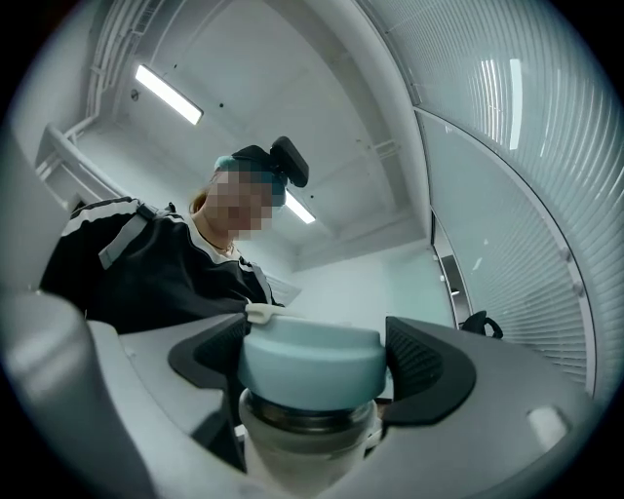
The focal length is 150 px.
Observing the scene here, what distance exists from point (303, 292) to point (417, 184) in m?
2.876

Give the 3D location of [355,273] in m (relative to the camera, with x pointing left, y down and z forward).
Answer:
(-0.750, 0.487, 2.655)

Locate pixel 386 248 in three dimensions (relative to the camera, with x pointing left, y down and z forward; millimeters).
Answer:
(-1285, 16, 2493)

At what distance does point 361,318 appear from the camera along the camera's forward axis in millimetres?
2207

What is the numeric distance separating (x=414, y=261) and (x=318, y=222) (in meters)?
1.891

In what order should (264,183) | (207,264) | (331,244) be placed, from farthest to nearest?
1. (331,244)
2. (264,183)
3. (207,264)

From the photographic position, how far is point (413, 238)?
224.4 cm

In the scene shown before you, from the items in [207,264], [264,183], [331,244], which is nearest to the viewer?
[207,264]

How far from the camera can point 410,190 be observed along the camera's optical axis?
82.49 inches

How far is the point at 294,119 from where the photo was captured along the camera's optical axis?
165.6 cm

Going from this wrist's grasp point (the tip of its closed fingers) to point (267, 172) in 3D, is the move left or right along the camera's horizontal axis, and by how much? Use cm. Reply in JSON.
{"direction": "left", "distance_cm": 8.5}

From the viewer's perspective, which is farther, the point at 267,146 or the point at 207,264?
the point at 267,146

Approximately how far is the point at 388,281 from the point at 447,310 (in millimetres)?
972

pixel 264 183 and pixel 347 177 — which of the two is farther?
pixel 347 177

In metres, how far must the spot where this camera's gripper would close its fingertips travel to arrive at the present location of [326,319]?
2.784

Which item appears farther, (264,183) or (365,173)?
(365,173)

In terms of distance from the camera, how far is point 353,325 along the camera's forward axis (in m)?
2.232

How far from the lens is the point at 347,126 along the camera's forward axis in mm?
1693

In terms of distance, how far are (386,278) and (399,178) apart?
5.751 ft

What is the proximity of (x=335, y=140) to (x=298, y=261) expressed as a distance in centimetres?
279.2

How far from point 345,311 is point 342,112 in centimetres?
301.5

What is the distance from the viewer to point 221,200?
0.250m

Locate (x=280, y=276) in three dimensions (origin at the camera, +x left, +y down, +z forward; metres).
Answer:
(0.810, 0.685, 3.371)

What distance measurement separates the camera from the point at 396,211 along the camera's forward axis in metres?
2.691

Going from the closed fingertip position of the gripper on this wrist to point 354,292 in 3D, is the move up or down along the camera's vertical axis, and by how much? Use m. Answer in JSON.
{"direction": "down", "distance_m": 0.755}

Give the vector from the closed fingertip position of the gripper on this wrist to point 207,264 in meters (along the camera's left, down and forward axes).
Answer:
(0.182, -0.022, 0.118)

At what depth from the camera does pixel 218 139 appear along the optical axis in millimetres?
1798
